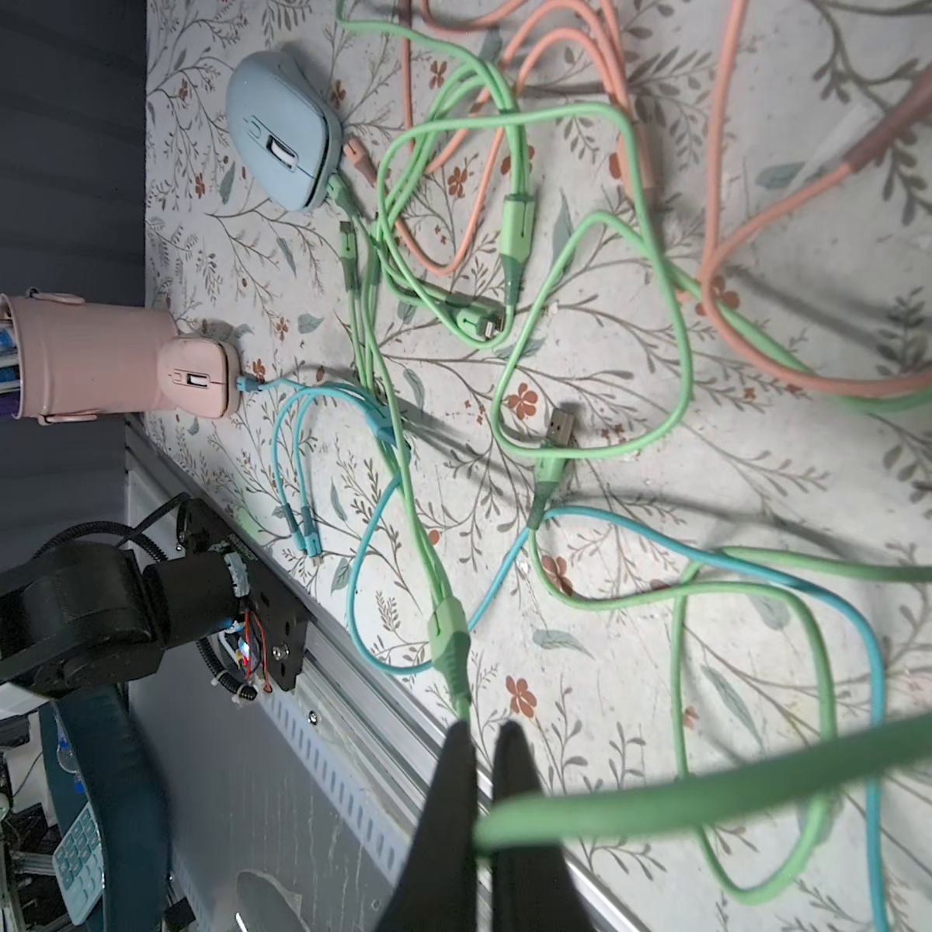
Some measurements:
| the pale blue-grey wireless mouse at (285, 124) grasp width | 9.0 cm. |
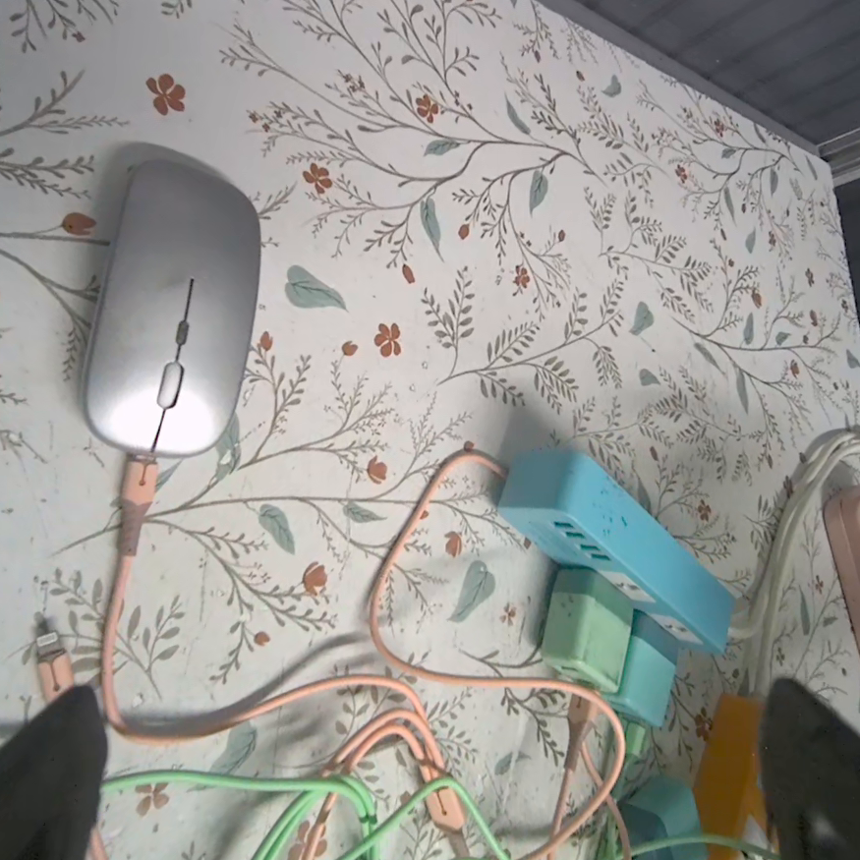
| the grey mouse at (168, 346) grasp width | 5.4 cm. |
